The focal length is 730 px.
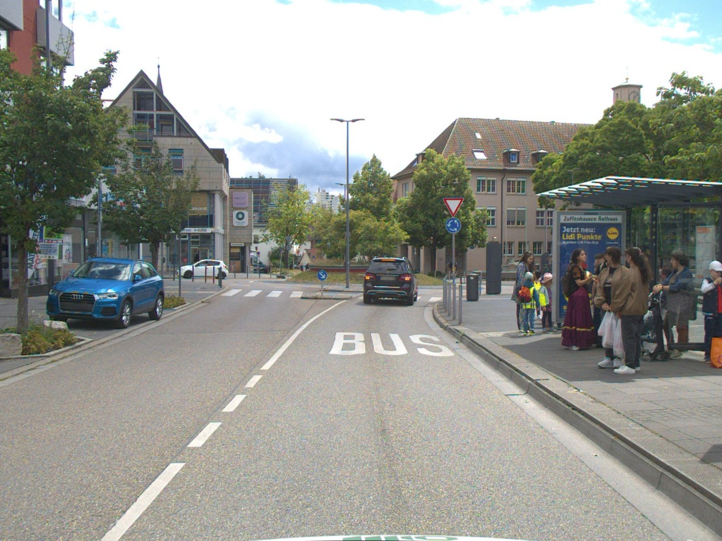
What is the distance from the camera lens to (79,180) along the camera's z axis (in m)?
13.6

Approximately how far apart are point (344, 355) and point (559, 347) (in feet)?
11.8

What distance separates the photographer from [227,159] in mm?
71930

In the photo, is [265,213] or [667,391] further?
[265,213]

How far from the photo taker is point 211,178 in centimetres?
6385

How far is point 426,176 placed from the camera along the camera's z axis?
71834 millimetres

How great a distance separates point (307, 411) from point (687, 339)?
675 cm

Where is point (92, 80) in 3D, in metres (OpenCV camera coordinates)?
(-5.36, -3.62, 14.56)

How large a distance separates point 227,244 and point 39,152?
6125 centimetres

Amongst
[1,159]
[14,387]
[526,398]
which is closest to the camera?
[526,398]

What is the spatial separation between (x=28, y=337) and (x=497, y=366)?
27.3 ft

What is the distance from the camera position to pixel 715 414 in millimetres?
6646

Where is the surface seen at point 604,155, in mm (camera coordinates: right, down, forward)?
(22184, -9949, 66250)

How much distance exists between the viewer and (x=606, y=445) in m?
6.38

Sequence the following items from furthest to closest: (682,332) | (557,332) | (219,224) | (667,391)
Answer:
1. (219,224)
2. (557,332)
3. (682,332)
4. (667,391)

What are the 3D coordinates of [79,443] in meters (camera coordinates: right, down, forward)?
(-2.48, 1.45, 6.42)

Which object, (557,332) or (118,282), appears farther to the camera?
(118,282)

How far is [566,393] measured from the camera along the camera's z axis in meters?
8.02

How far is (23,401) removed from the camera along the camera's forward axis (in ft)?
27.6

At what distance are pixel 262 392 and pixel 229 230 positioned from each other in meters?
69.1

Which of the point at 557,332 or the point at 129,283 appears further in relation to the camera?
the point at 129,283

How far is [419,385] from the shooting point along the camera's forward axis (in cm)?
959

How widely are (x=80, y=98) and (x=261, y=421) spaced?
8885 millimetres
